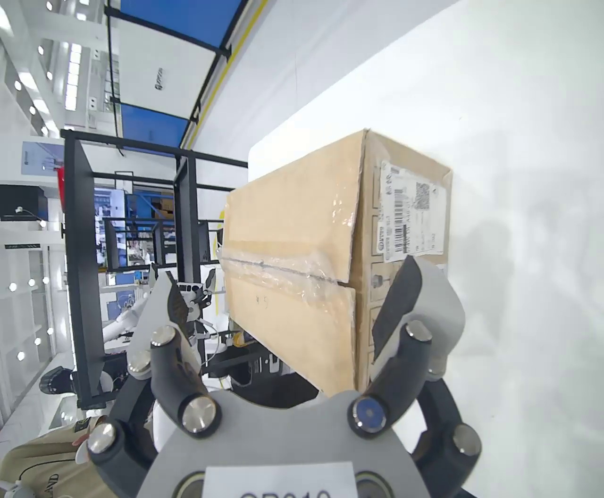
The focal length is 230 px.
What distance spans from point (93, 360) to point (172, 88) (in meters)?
3.076

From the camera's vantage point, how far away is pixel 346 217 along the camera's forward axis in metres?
0.192

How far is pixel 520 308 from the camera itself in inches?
8.49

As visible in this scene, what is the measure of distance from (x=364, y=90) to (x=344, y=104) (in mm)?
45

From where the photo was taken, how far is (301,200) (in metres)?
0.241

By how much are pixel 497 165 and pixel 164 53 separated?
3090 mm

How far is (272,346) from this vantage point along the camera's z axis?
30.4cm

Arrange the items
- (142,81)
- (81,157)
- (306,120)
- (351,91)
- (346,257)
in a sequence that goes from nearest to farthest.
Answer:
(346,257) → (351,91) → (306,120) → (81,157) → (142,81)

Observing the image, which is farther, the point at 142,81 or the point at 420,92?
the point at 142,81

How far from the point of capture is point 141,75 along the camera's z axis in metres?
2.383

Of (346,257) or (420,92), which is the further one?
(420,92)

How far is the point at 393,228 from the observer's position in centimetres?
20.9

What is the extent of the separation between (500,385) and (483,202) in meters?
0.198

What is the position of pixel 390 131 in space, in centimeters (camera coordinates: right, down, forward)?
(14.3, -17.0, 32.5)

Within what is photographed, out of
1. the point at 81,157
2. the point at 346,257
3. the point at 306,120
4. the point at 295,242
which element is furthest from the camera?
the point at 81,157

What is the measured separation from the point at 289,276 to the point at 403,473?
215 millimetres

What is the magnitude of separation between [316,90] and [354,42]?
308mm

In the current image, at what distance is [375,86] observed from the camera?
1.115 ft

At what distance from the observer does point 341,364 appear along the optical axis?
8.08 inches

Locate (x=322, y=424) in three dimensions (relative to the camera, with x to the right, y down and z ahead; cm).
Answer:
(0.7, 4.4, 5.7)

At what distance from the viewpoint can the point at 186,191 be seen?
0.877 meters

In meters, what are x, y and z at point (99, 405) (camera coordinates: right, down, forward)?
(-0.549, 0.448, 0.626)

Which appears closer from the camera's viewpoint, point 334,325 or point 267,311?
point 334,325
